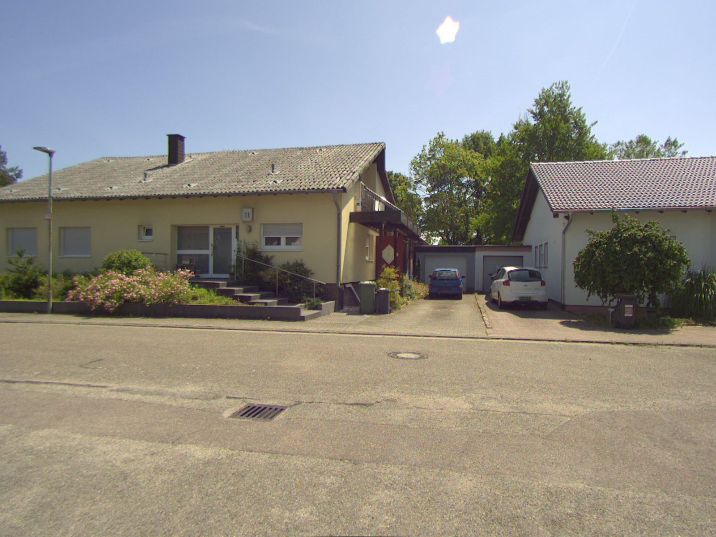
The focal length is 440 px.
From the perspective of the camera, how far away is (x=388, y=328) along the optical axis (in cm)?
1069

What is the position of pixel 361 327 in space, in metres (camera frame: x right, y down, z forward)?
(0.08, 1.41, 10.83)

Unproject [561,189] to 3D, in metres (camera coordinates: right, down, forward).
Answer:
(7.85, -2.93, 17.04)

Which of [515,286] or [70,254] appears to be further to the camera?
[70,254]

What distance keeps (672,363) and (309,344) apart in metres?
6.29

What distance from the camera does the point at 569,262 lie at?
16214 millimetres

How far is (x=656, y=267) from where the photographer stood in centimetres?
1198

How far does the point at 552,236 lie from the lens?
18.4m

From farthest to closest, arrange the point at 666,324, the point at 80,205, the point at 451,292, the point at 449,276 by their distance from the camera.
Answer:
the point at 451,292 > the point at 449,276 > the point at 80,205 > the point at 666,324

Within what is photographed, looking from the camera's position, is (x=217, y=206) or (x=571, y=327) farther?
(x=217, y=206)

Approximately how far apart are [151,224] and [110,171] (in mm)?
5488

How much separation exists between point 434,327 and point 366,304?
4.31 m

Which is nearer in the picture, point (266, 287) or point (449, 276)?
point (266, 287)

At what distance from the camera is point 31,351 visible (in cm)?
736

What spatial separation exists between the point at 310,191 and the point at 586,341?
397 inches

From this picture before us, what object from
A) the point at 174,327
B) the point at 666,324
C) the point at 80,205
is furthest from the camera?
the point at 80,205

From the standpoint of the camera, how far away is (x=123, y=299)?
43.0 feet

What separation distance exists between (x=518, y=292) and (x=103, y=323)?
1336cm

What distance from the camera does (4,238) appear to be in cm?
1920

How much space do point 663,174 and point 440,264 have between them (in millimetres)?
12039

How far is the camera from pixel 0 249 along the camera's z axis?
1919cm

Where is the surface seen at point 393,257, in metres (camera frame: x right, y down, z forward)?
(1.61, -0.50, 20.15)

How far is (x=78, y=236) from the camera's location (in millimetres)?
18445
